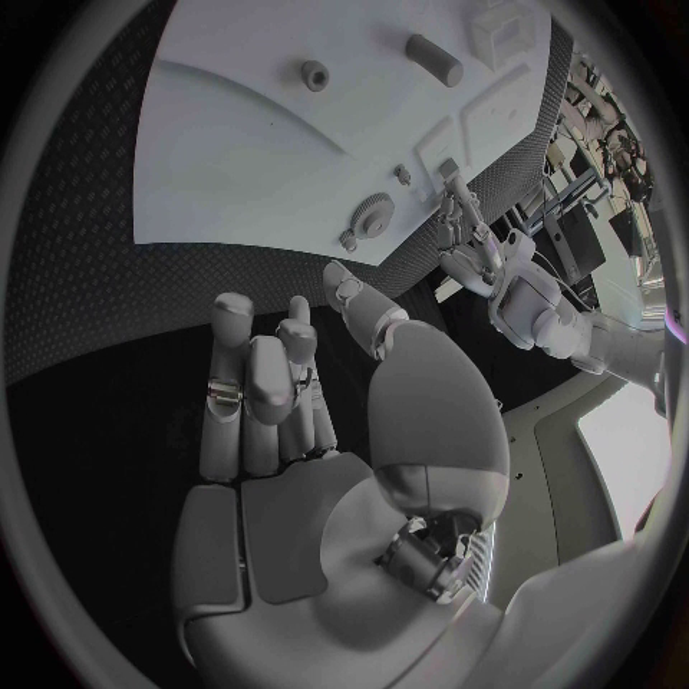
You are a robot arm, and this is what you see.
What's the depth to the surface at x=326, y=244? 9.6 in
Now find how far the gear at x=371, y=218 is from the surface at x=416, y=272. 17.2 in
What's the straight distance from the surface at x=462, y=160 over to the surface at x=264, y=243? 10.7 in
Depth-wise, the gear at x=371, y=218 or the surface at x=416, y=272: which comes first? the gear at x=371, y=218
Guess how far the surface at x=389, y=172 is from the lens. 6.9 in
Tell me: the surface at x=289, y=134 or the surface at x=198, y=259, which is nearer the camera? the surface at x=289, y=134
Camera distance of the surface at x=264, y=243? 7.2 in
